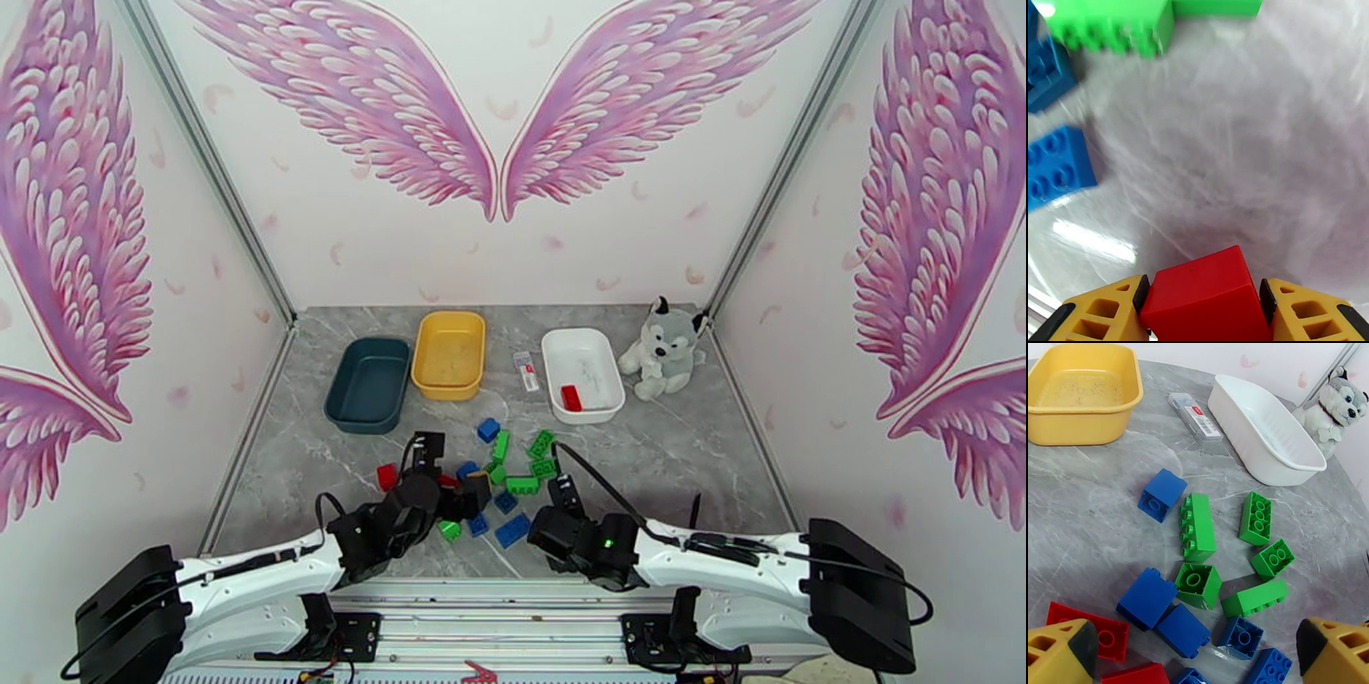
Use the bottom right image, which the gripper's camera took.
Along the line the hand is pointing, how far ahead of the fingertips does the loose legos at (1197, 528) lie? Reply in plain English.
Roughly 5in ahead of the tips.
aligned with the loose legos at (1197, 528) within 0.4in? Write 1 for yes and 0 for no.
0
